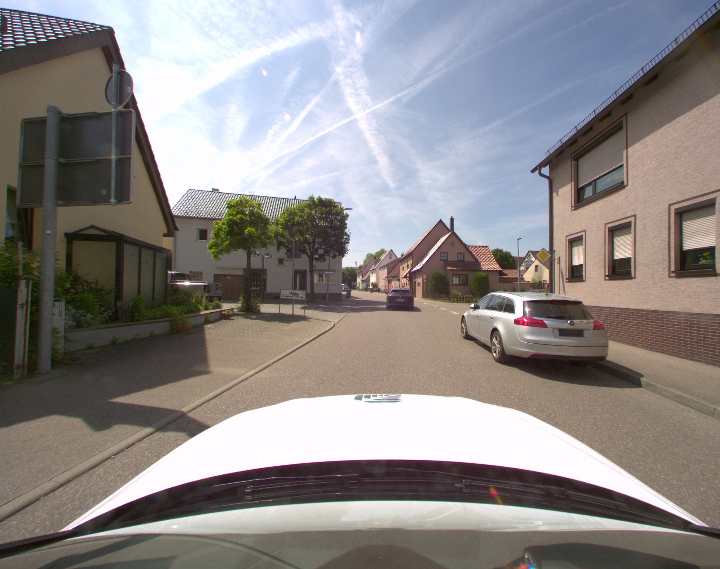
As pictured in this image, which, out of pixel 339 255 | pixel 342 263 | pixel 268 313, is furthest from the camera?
pixel 342 263

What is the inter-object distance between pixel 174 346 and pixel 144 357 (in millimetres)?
928

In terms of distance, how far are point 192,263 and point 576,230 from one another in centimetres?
2495

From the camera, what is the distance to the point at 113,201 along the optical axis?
4841mm

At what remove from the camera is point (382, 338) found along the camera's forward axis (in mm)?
8730

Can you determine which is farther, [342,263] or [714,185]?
[342,263]

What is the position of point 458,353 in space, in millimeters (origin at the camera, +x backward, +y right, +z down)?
(-6513, 2293, 1582)

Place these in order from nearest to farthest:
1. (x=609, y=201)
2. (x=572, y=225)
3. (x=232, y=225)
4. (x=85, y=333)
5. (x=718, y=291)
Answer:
(x=718, y=291) < (x=85, y=333) < (x=609, y=201) < (x=572, y=225) < (x=232, y=225)

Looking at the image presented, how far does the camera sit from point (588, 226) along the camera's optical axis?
27.9 feet

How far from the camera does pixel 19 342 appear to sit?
458 centimetres

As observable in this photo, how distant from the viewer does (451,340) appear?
822 centimetres

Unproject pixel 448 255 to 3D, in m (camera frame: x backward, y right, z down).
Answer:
(-34.38, 10.78, -3.46)

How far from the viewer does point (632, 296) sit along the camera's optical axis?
22.5 feet

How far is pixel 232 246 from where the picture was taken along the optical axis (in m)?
13.4

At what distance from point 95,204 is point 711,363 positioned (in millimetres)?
11313

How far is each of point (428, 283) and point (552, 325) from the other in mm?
29583

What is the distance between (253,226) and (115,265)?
8.89 metres

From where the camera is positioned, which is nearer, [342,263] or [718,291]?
[718,291]

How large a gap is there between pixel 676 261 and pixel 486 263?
29.5m

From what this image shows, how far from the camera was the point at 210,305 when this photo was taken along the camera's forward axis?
39.3 ft

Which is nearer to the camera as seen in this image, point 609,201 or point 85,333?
point 85,333

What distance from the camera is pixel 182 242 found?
2341 cm

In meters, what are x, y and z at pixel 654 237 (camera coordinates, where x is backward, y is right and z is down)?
(-6.28, 6.81, -1.06)
